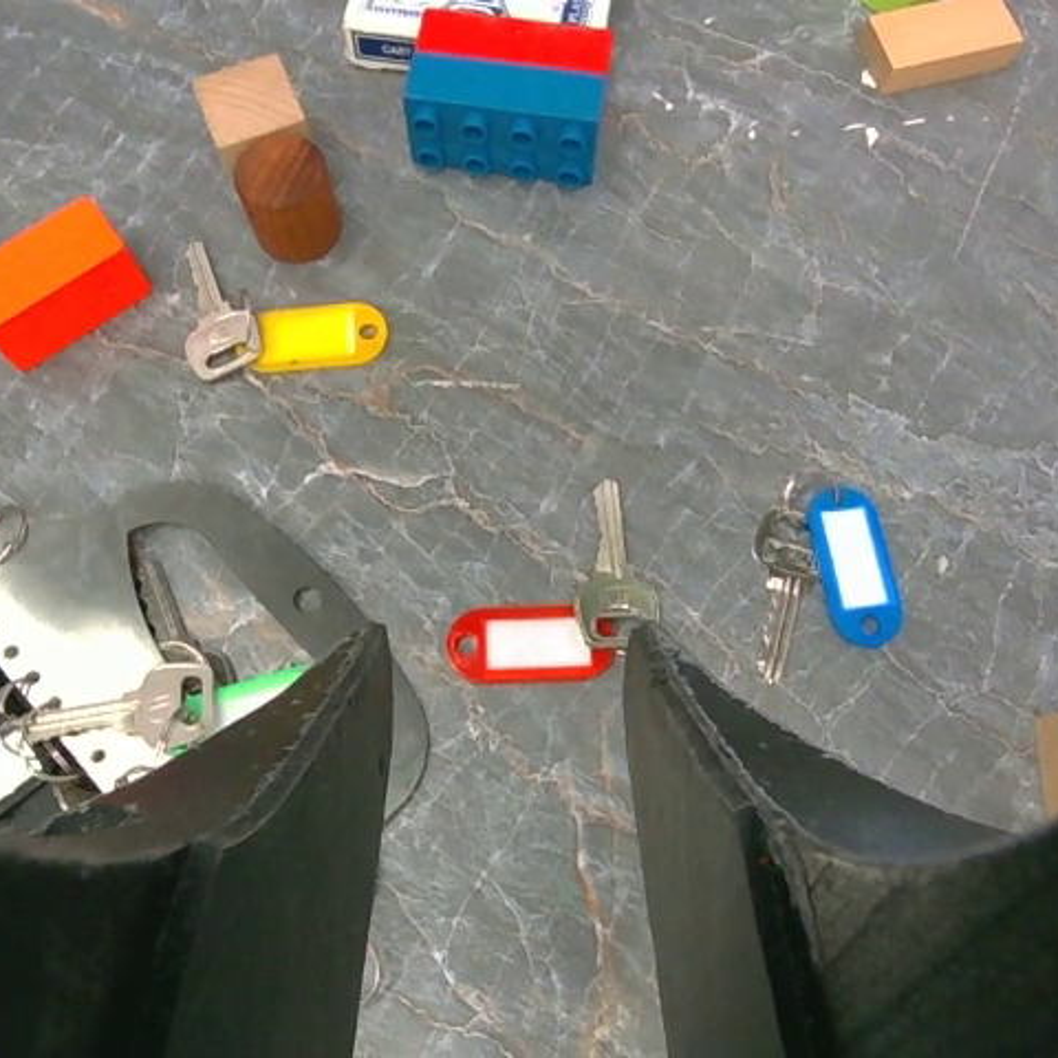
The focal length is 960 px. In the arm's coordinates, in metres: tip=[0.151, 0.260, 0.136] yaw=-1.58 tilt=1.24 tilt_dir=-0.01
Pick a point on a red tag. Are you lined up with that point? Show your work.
Red tag: at (512, 644)
Going straight down, the gripper lands at: (515, 745)
Gap right in the image ≈ 0.000 m
Gap up in the image ≈ 0.028 m
Image right, in the arm's axes = (cos(yaw), sin(yaw)) = (cos(-1.58), sin(-1.58)) = (-0.009, -1.000)
Image up, in the arm's axes = (-sin(yaw), cos(yaw)) = (1.000, -0.009)
Move = gap right × image right + gap up × image up = 0.000 × (-0.009, -1.000) + 0.028 × (1.000, -0.009) = (0.028, 0.000) m
New position = tip + move = (0.151, 0.260) + (0.028, 0.000) = (0.179, 0.260) m
Distance to move = √(0.028² + 0.000²) = 0.028 m
Lined up (within 0.02 m)? 0.028 ≥ 0.02, so no
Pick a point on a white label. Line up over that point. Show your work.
White label: at (843, 523)
Going straight down, the gripper lands at: (515, 745)
Gap right in the image ≈ 0.097 m
Gap up in the image ≈ 0.064 m
Image right, in the arm's axes = (cos(yaw), sin(yaw)) = (cos(-1.58), sin(-1.58)) = (-0.009, -1.000)
Image up, in the arm's axes = (-sin(yaw), cos(yaw)) = (1.000, -0.009)
Move = gap right × image right + gap up × image up = 0.097 × (-0.009, -1.000) + 0.064 × (1.000, -0.009) = (0.063, -0.098) m
New position = tip + move = (0.151, 0.260) + (0.063, -0.098) = (0.214, 0.162) m
Distance to move = √(0.063² + (-0.098)²) = 0.117 m
Lined up before moving (within 0.02 m)? 0.117 ≥ 0.02, so no
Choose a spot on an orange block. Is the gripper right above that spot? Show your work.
Orange block: at (58, 281)
Going straight down, the gripper lands at: (515, 745)
Gap right in the image ≈ -0.137 m
Gap up in the image ≈ 0.136 m
Image right, in the arm's axes = (cos(yaw), sin(yaw)) = (cos(-1.58), sin(-1.58)) = (-0.009, -1.000)
Image up, in the arm's axes = (-sin(yaw), cos(yaw)) = (1.000, -0.009)
Move = gap right × image right + gap up × image up = -0.137 × (-0.009, -1.000) + 0.136 × (1.000, -0.009) = (0.137, 0.136) m
New position = tip + move = (0.151, 0.260) + (0.137, 0.136) = (0.288, 0.396) m
Distance to move = √(0.137² + 0.136²) = 0.193 m
Lined up (within 0.02 m)? 0.193 ≥ 0.02, so no
